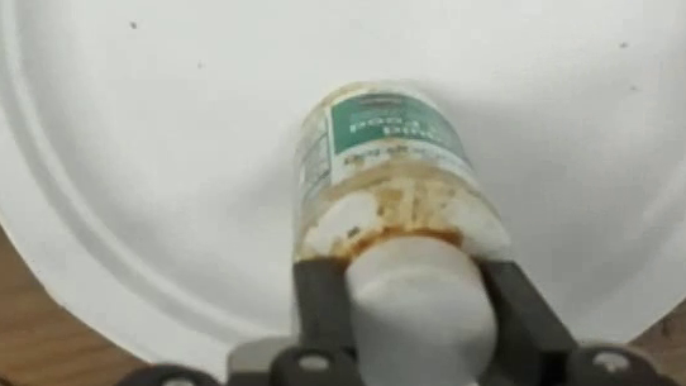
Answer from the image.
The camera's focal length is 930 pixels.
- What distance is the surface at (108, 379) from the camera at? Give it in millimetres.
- Around 280mm.
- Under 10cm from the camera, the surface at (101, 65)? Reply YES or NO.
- NO
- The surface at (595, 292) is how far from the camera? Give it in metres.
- I'd estimate 0.255m.
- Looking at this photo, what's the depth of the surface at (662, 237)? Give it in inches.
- 9.8in, roughly.
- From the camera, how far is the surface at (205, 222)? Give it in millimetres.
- Somewhere near 262mm.
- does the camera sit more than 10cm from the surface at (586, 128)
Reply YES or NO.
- YES
